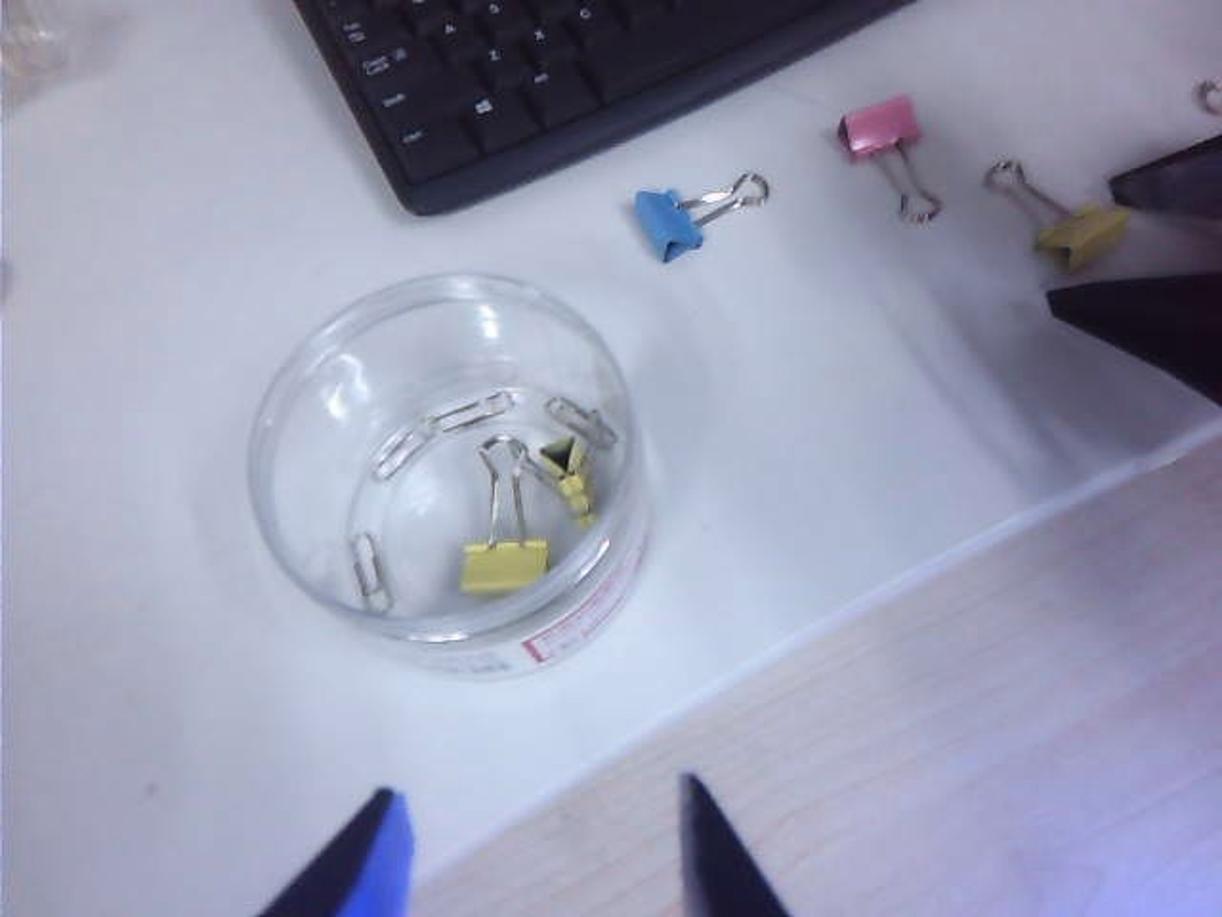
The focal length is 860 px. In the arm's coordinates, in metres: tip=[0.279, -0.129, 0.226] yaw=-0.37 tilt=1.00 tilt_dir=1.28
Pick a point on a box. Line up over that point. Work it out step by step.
Box: at (453, 469)
Spot straight below the gripper: (666, 887)
Offset right in the image ≈ -0.067 m
Offset up in the image ≈ 0.119 m
Image right, in the arm's axes = (cos(yaw), sin(yaw)) = (cos(-0.37), sin(-0.37)) = (0.932, -0.362)
Image up, in the arm's axes = (-sin(yaw), cos(yaw)) = (0.362, 0.932)
Move = offset right × image right + offset up × image up = -0.067 × (0.932, -0.362) + 0.119 × (0.362, 0.932) = (-0.019, 0.135) m
New position = tip + move = (0.279, -0.129) + (-0.019, 0.135) = (0.260, 0.006) m
Length of the move = √((-0.019)² + 0.135²) = 0.136 m
Lined up to begin with (within 0.02 m)? 0.136 ≥ 0.02, so no
